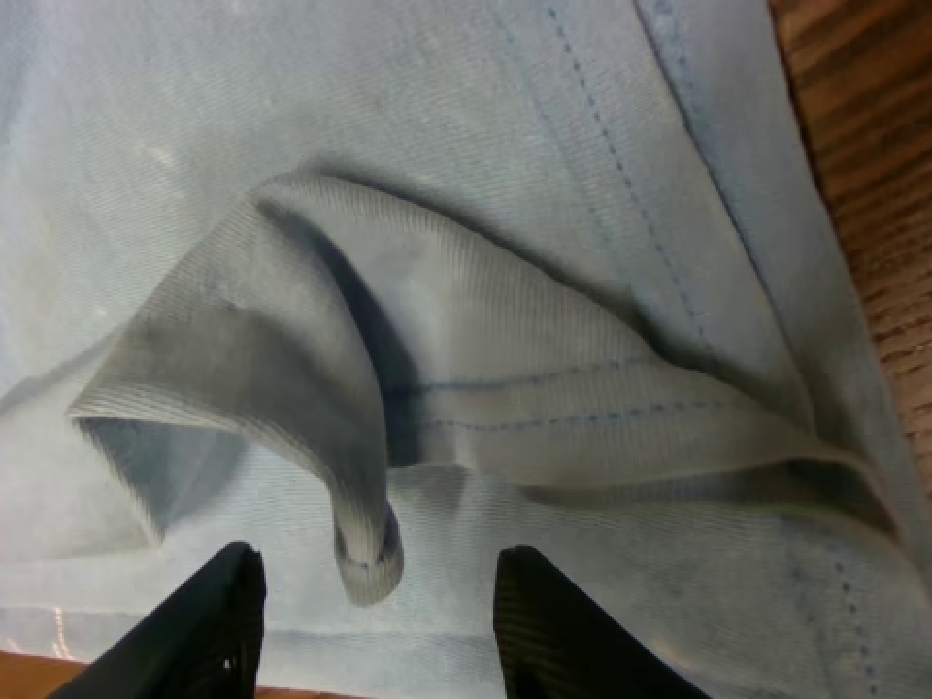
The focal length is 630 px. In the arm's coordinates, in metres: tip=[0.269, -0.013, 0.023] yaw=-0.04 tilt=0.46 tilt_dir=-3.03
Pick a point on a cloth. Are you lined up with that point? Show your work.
Cloth: pixel (18, 144)
Going straight down, the gripper lands at: (393, 549)
Gap right in the image ~ -0.111 m
Gap up in the image ~ 0.049 m
Image right, in the arm's axes = (cos(yaw), sin(yaw)) = (cos(-0.04), sin(-0.04)) = (0.999, -0.040)
Image up, in the arm's axes = (-sin(yaw), cos(yaw)) = (0.040, 0.999)
Move = gap right * image right + gap up * image up = -0.111 * (0.999, -0.040) + 0.049 * (0.040, 0.999) = (-0.109, 0.053) m
Target = tip + move = (0.269, -0.013) + (-0.109, 0.053) = (0.160, 0.040) m
Length of the move = sqrt((-0.109)**2 + 0.053**2) = 0.121 m
Lined up (within 0.02 m)? 0.121 >= 0.02, so no
